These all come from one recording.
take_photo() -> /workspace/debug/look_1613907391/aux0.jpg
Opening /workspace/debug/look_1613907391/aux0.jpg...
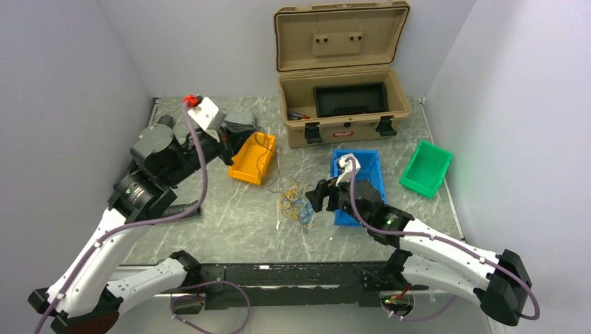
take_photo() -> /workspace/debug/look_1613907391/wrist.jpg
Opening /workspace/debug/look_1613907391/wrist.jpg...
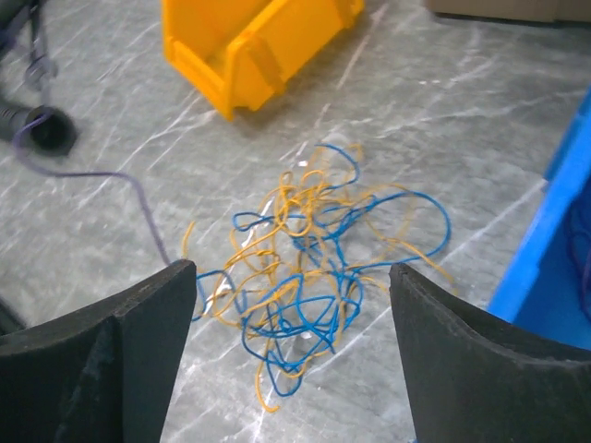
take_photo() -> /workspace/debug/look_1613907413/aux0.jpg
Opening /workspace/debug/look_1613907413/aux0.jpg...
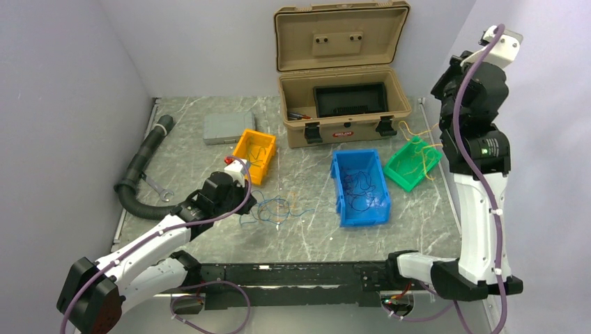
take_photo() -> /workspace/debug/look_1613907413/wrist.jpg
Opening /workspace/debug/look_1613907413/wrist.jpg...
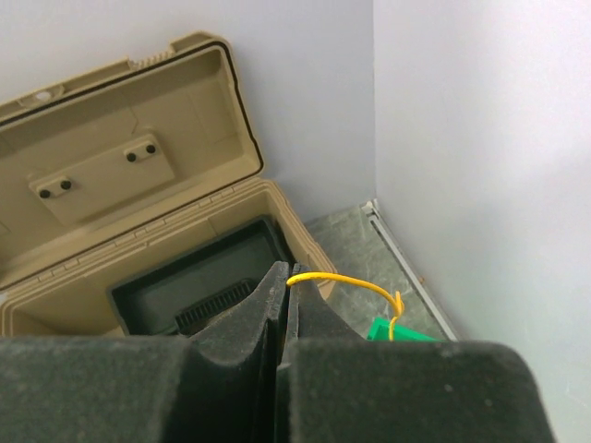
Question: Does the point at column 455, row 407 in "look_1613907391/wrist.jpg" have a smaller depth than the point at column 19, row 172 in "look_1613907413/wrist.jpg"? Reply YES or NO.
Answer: YES

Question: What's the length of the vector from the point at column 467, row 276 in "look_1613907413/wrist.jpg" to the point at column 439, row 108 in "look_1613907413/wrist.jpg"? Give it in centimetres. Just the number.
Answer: 24.5

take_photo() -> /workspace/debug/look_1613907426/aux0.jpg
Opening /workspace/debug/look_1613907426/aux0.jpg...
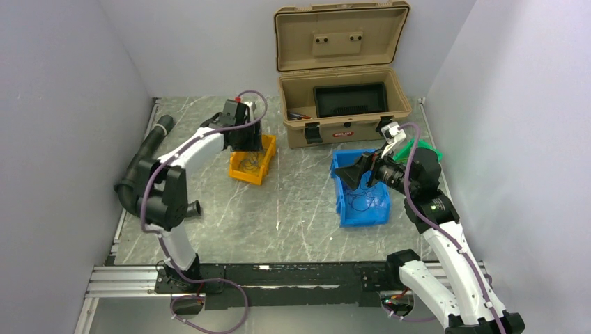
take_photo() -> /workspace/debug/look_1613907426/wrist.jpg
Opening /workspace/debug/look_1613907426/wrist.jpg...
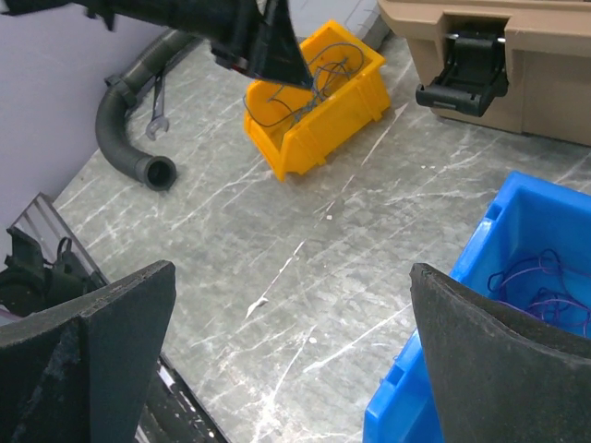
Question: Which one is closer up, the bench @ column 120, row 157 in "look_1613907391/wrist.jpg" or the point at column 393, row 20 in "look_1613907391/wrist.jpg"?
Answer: point at column 393, row 20 in "look_1613907391/wrist.jpg"

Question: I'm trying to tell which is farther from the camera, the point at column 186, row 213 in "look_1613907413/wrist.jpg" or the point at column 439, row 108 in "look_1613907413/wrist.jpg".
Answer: point at column 186, row 213 in "look_1613907413/wrist.jpg"

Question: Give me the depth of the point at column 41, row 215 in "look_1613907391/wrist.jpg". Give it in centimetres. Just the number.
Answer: 43.6

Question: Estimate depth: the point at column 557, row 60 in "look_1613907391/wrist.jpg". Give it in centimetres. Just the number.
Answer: 30.1

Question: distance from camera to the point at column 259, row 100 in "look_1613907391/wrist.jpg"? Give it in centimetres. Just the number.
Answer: 37.1

